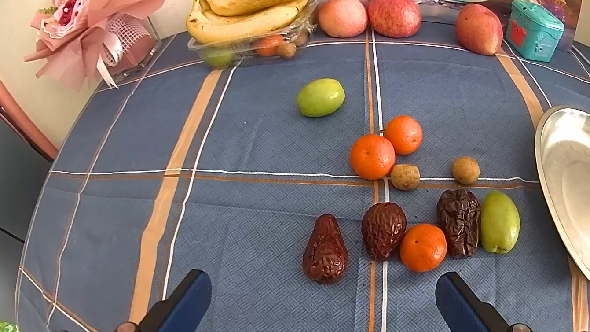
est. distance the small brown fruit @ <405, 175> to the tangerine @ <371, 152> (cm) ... 3.5
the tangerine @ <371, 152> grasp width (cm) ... 3.8
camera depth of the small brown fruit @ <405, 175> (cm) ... 22.0
